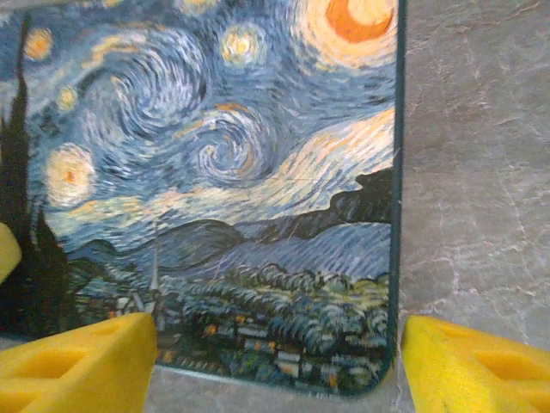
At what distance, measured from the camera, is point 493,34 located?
0.517 ft

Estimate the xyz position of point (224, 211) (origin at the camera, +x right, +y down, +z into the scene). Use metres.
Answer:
(-0.016, 0.002, 0.103)

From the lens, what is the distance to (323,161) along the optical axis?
0.096m

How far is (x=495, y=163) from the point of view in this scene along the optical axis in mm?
153

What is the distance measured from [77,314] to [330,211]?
9.3 cm

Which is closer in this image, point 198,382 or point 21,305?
point 21,305

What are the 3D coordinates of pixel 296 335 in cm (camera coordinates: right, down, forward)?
(0.5, 3.7, 9.4)

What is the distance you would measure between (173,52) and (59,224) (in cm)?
7.2

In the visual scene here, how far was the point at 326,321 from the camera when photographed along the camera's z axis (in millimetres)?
92

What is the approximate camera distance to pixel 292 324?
3.72 inches

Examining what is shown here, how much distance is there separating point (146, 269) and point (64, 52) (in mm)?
88

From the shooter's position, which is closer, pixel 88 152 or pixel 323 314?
pixel 323 314

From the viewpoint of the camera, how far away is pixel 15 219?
12.4 centimetres

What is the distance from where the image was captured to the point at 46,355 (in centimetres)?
7.0

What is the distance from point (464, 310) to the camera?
15.1 centimetres

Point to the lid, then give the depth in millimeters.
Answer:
(214, 173), 104 millimeters

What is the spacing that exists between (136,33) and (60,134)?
0.150 ft

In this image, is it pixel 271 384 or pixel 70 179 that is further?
pixel 70 179
